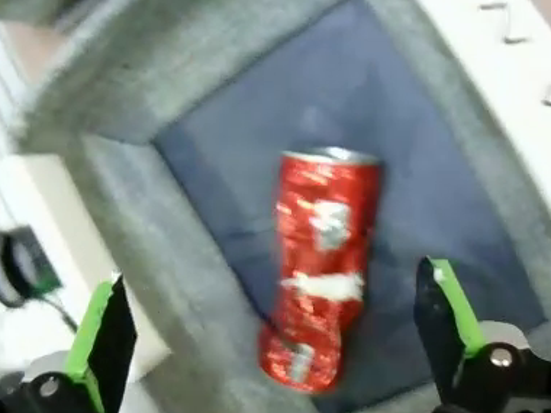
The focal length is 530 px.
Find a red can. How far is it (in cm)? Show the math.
Pixel: (325, 252)
Edges: (280, 265), (364, 276)
Apparent span = sqrt((364 - 280)^2 + (276 - 265)^2) = 85 px
True span: about 4.6 cm
Distance from the camera = focal length * true span / apparent span = 530 * 4.6 / 85 = 28.7 cm
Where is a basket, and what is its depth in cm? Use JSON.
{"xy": [209, 22], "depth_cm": 28.8}
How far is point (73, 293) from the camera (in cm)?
26.3
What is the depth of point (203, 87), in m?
0.313
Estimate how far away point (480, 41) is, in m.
0.182
